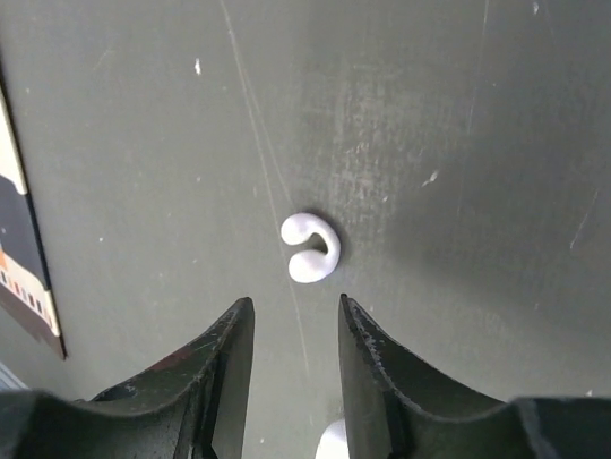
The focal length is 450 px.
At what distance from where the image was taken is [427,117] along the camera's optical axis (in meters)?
0.142

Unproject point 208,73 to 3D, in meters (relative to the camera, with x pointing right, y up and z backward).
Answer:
(-0.041, 0.067, -0.191)

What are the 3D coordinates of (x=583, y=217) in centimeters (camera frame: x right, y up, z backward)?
(7.8, 0.3, -12.4)

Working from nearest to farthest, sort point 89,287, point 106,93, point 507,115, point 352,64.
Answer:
point 507,115 → point 352,64 → point 106,93 → point 89,287

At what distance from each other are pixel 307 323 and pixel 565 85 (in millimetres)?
138

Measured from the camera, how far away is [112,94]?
238mm

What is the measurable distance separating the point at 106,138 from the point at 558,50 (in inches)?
8.96

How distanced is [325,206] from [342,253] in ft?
0.066

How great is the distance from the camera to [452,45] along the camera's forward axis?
130 mm

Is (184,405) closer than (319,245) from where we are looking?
Yes

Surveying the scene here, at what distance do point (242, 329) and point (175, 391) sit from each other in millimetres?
48

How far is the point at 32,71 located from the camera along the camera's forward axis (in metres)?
0.281

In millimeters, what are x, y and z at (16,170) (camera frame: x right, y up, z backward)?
(-219, 44, -336)

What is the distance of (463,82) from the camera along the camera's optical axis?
0.433ft

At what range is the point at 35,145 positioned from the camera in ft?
1.025

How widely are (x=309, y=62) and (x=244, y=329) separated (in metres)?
0.096

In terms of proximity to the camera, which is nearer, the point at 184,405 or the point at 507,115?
the point at 184,405

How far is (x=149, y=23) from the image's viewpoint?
0.203 m

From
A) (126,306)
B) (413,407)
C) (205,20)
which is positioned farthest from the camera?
(126,306)

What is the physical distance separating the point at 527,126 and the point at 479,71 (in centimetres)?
2.1

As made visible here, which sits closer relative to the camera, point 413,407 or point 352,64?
point 413,407

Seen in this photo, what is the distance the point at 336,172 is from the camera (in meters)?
0.169

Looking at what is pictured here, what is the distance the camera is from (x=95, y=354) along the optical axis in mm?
378
